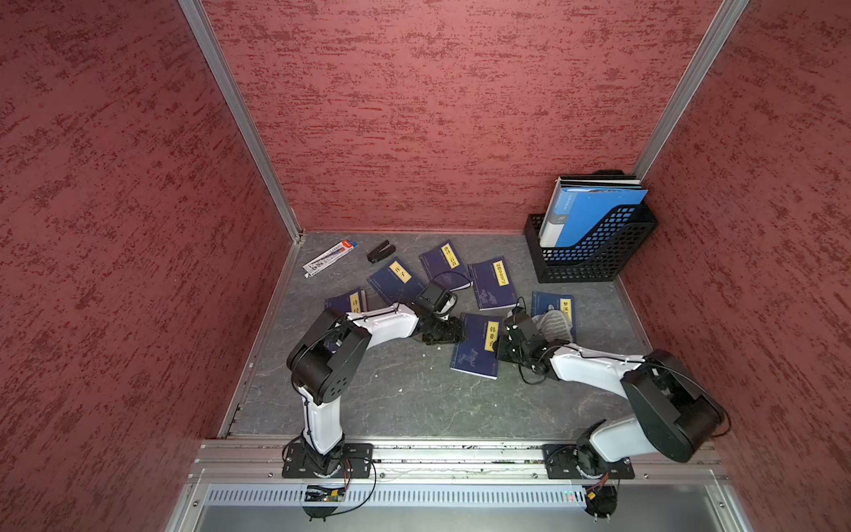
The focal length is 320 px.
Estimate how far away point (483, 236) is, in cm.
122.9
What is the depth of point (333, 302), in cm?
102.2
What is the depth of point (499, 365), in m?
0.902
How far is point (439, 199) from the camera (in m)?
1.138
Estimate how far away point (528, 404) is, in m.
0.846
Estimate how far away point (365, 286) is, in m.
1.082
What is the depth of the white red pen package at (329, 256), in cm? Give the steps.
Edge pixels: (304, 272), (354, 240)
True size ≈ 20.7 cm
Apparent size = √((354 − 304)² + (272 − 240)²) = 59 px
Depth = focal length × true size / apparent size = 320 × 20.7 / 59 = 112.3 cm
